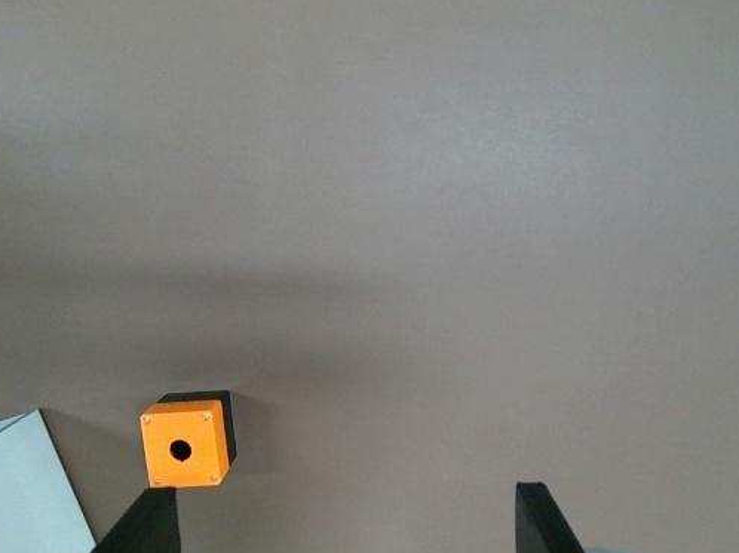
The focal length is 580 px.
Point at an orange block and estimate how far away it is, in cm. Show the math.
Pixel: (189, 436)
Endpoints: (185, 393), (191, 485)
Apparent size = √((191 - 185)² + (485 - 393)²) = 92 px
Actual size ≈ 9.3 cm
Depth = focal length × actual size / apparent size = 580 × 9.3 / 92 = 58.6 cm
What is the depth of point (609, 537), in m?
0.636
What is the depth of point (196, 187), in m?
0.585
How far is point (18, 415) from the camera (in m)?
0.615
